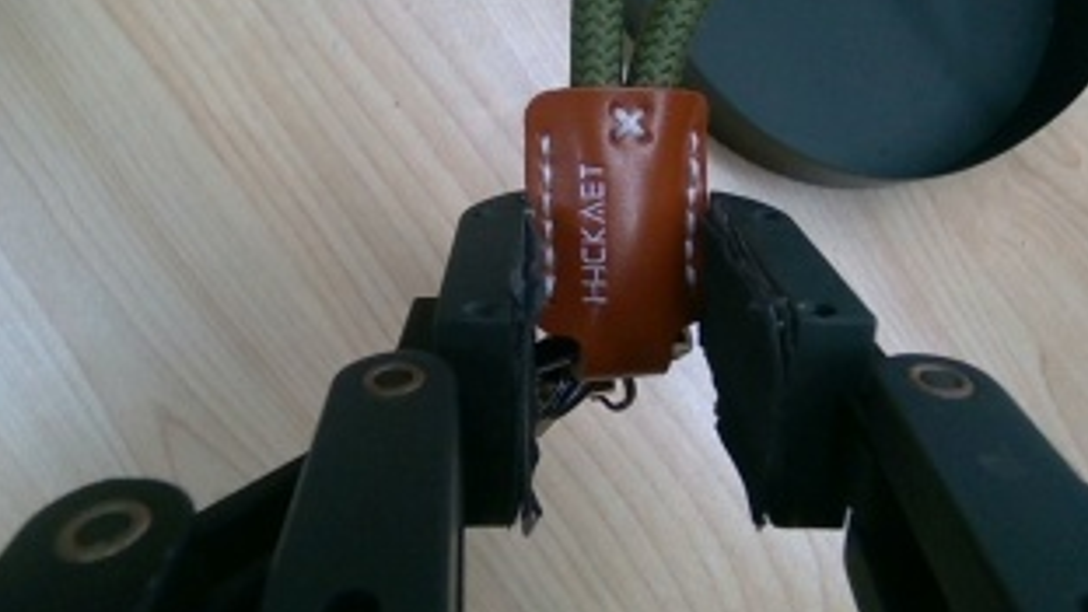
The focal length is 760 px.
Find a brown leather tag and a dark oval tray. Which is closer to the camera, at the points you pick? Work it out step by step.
Brown leather tag: pixel (613, 138), depth: about 9.2 cm
Dark oval tray: pixel (914, 15), depth: about 25.5 cm
Comparison: 9.2 < 25.5
Closer: brown leather tag
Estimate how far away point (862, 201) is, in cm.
24.9
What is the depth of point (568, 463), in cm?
23.3
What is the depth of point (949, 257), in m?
0.250
